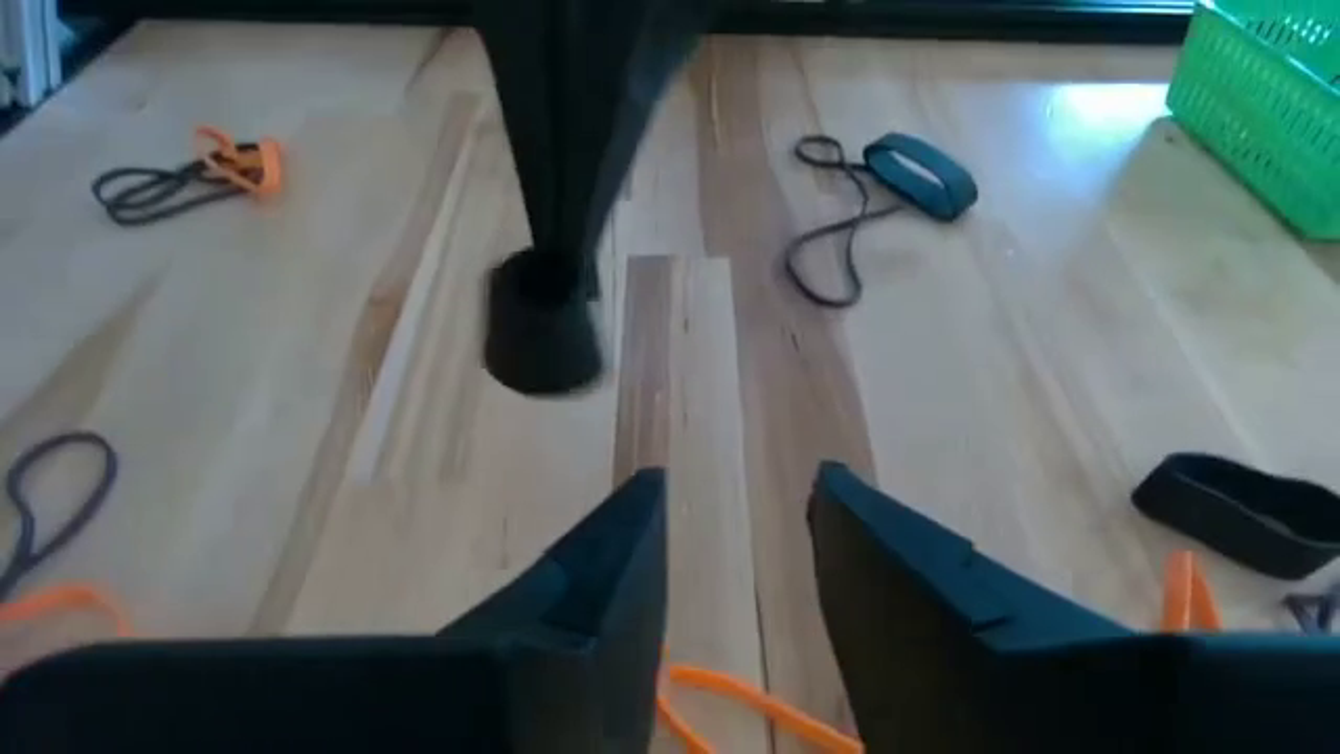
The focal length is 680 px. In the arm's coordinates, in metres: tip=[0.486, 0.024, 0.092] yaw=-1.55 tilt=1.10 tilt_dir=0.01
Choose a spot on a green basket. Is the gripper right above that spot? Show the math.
Green basket: pixel (1253, 97)
Spot straight below the gripper: (714, 690)
Error right in the image ≈ 0.268 m
Error up in the image ≈ 0.264 m
Image right, in the arm's axes = (cos(yaw), sin(yaw)) = (cos(-1.55), sin(-1.55)) = (0.021, -1.000)
Image up, in the arm's axes = (-sin(yaw), cos(yaw)) = (1.000, 0.021)
Move = error right × image right + error up × image up = 0.268 × (0.021, -1.000) + 0.264 × (1.000, 0.021) = (0.270, -0.262) m
Target = tip + move = (0.486, 0.024) + (0.270, -0.262) = (0.756, -0.238) m
Distance to move = √(0.270² + (-0.262)²) = 0.376 m
Lined up (within 0.02 m)? 0.376 ≥ 0.02, so no
